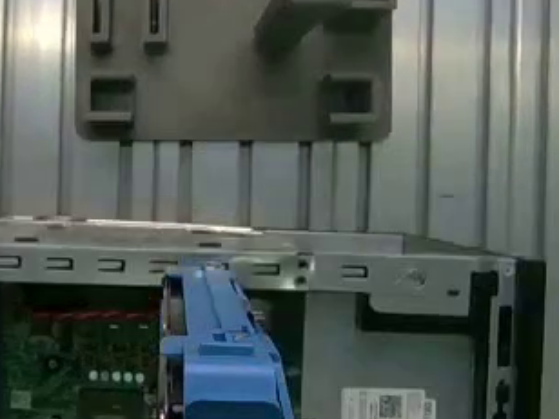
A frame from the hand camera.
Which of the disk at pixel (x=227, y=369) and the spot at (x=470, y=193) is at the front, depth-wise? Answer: the disk at pixel (x=227, y=369)
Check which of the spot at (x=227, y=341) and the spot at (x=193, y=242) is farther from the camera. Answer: the spot at (x=193, y=242)
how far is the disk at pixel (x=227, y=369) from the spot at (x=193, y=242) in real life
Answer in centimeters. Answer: 23.3 centimetres
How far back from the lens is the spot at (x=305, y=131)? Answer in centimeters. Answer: 48.5 centimetres
